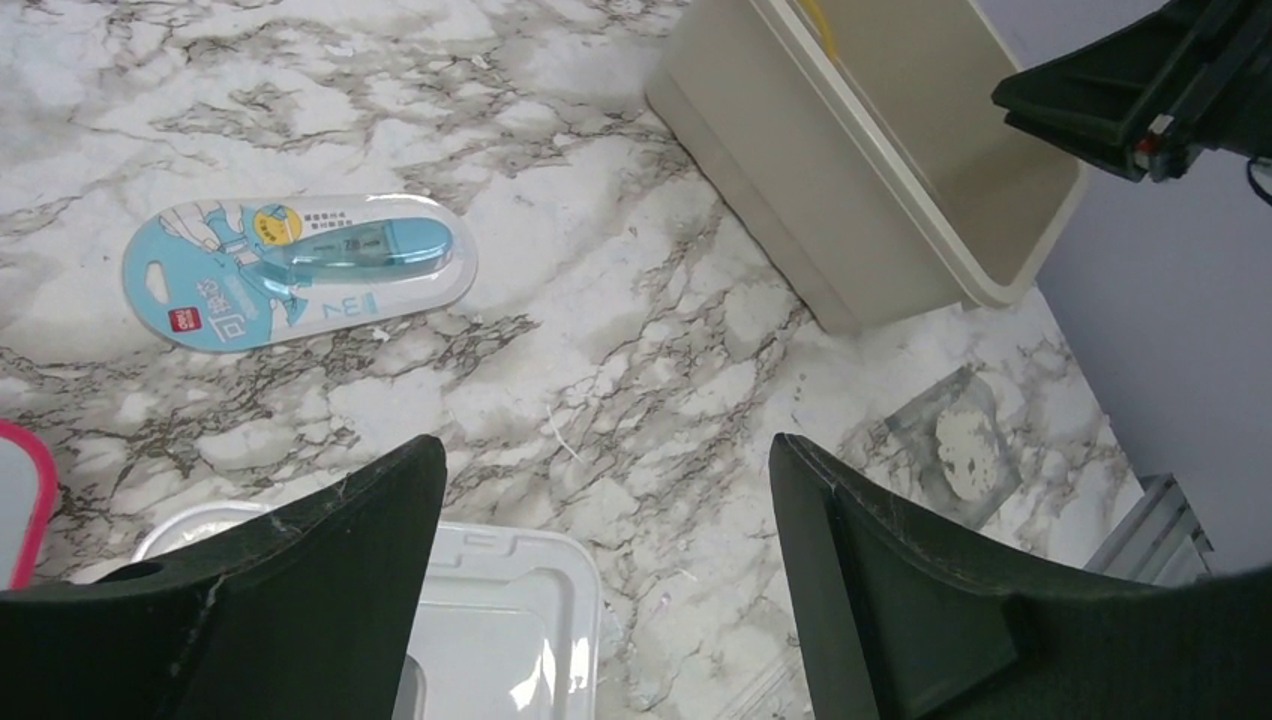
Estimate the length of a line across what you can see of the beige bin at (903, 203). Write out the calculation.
Physical size ≈ 23.2 cm
Opposite edges: (750, 232), (998, 39)
Size in the image = √((998 - 750)² + (232 - 39)²) = 314 px
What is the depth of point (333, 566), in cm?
9.3
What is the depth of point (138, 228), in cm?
30.9
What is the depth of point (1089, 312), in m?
0.689
